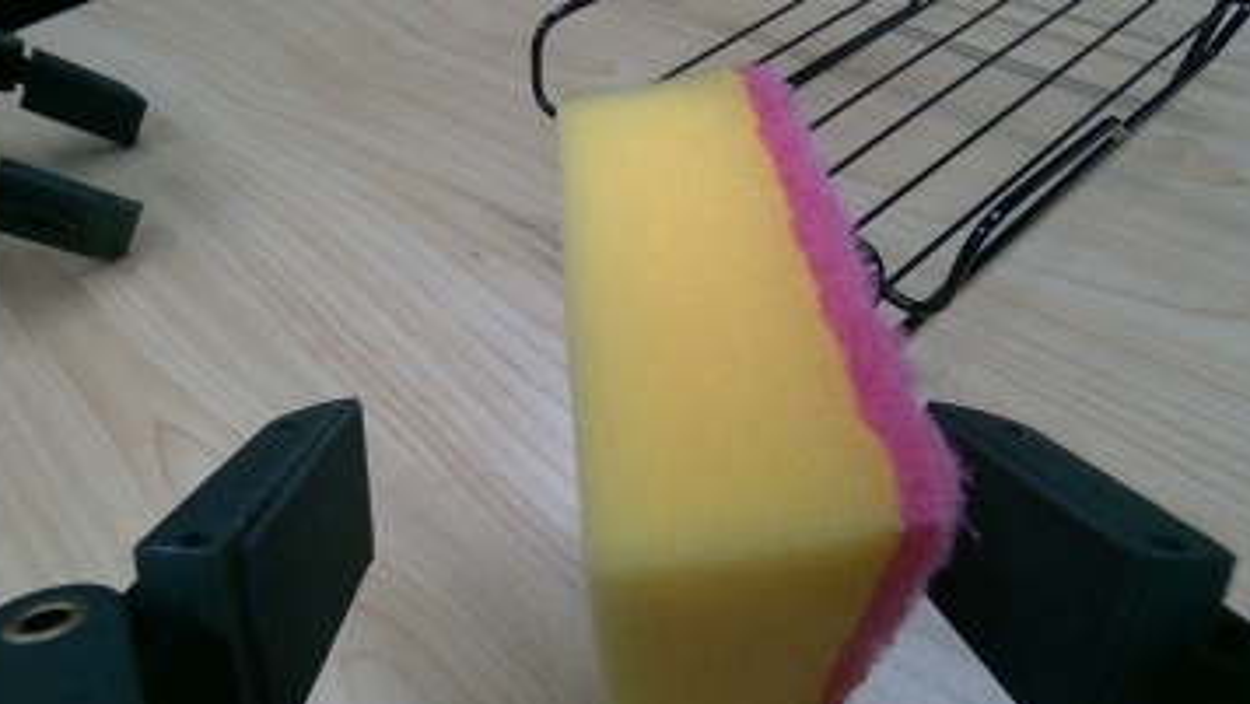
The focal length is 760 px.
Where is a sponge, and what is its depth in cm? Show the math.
Pixel: (772, 474)
Opposite edges: (578, 462), (929, 422)
Size in the image = sqrt((929 - 578)^2 + (462 - 422)^2) = 353 px
True size: about 2.9 cm
Depth = focal length * true size / size in the image = 760 * 2.9 / 353 = 6.2 cm
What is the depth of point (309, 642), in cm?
8.0
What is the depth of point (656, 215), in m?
0.081
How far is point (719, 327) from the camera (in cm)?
7.0
